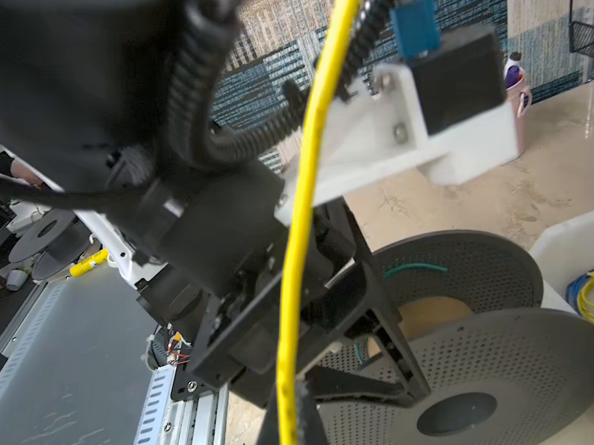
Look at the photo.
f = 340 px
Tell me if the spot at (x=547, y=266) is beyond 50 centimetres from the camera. no
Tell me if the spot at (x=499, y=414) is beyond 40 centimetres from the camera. no
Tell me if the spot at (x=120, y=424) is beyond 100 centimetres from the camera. no
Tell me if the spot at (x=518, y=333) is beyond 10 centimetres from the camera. yes
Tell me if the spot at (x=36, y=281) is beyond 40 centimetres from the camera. yes
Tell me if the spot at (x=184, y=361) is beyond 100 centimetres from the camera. no
